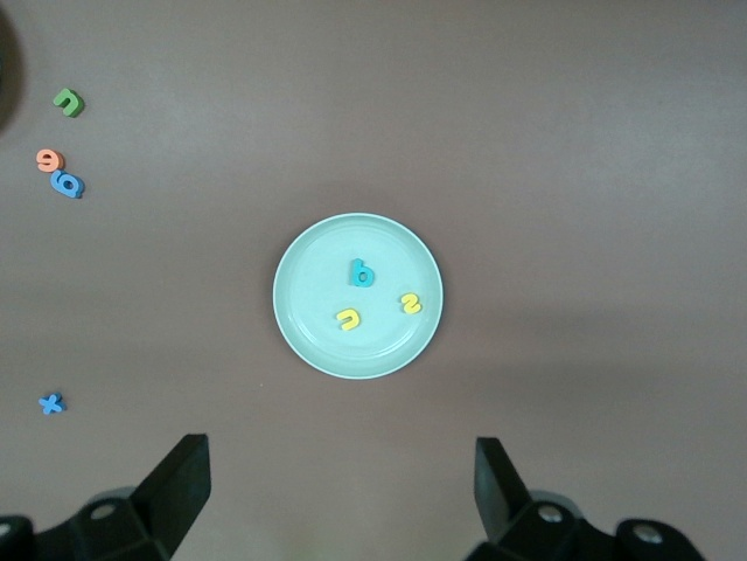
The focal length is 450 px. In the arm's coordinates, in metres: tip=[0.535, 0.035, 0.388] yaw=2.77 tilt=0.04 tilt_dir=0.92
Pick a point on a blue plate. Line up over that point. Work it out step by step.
Blue plate: pixel (354, 262)
Going straight down, the gripper lands at: (367, 282)
Gap right in the picture ≈ -0.016 m
Gap up in the picture ≈ 0.024 m
Picture right, in the arm's axes = (cos(yaw), sin(yaw)) = (cos(2.77), sin(2.77)) = (-0.932, 0.363)
Picture up, in the arm's axes = (-sin(yaw), cos(yaw)) = (-0.363, -0.932)
Move = gap right · picture right + gap up · picture up = -0.016 · (-0.932, 0.363) + 0.024 · (-0.363, -0.932) = (0.006, -0.028) m
New position = tip + move = (0.535, 0.035) + (0.006, -0.028) = (0.541, 0.007) m
Length of the move = √(0.006² + (-0.028)²) = 0.029 m
Lined up already (within 0.02 m)? 0.029 ≥ 0.02, so no
